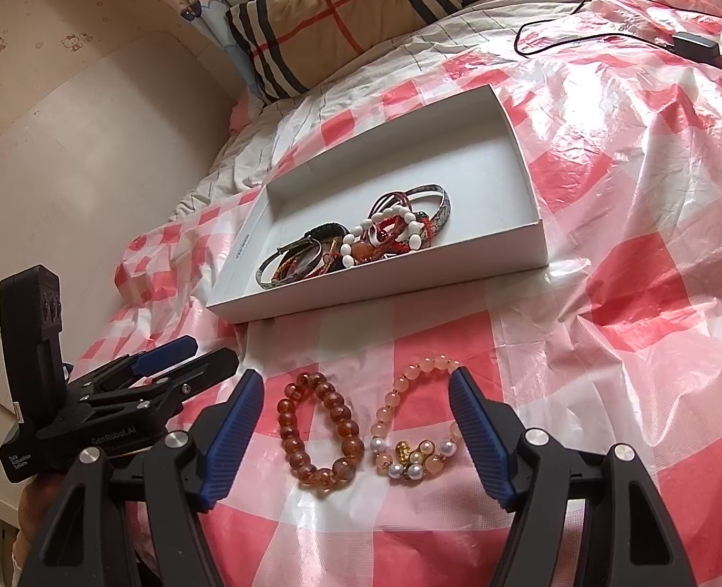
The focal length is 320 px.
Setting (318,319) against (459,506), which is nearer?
(459,506)

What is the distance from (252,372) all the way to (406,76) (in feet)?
1.901

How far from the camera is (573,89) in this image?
0.190m

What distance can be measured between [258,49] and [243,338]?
0.905 metres

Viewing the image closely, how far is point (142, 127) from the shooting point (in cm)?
74.5

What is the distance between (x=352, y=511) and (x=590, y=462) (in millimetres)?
104

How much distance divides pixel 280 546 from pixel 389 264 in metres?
0.159

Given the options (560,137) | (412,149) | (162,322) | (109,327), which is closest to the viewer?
(560,137)

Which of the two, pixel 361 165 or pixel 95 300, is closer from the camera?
pixel 361 165

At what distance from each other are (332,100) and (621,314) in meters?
0.717

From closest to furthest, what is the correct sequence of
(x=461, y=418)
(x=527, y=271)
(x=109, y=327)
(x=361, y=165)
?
(x=461, y=418), (x=527, y=271), (x=361, y=165), (x=109, y=327)

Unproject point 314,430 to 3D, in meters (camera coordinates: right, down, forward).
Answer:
(-0.027, 0.081, 0.178)

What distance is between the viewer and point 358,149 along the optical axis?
0.314 m

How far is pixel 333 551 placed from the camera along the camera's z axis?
105mm

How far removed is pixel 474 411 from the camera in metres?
0.089

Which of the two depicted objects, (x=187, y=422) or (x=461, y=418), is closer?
(x=461, y=418)

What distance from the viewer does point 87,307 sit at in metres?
0.580

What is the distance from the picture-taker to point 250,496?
14.3 cm

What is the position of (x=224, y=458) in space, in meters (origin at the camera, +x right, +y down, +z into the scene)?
(-0.037, 0.045, 0.075)

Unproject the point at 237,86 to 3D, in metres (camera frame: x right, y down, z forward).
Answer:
(-0.482, -0.815, 1.015)

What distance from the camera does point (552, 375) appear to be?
121mm

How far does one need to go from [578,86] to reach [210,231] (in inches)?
18.49

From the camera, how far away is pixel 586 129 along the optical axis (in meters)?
0.168
